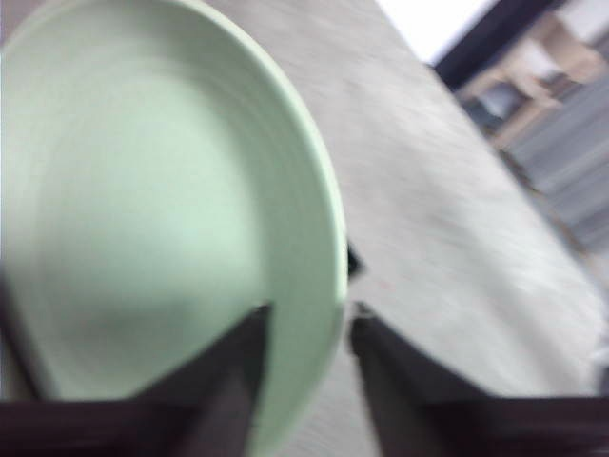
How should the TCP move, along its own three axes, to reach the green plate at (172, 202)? Left by 5.6 centimeters, up by 2.1 centimeters, forward by 5.1 centimeters.
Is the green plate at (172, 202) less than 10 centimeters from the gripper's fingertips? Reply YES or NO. YES.
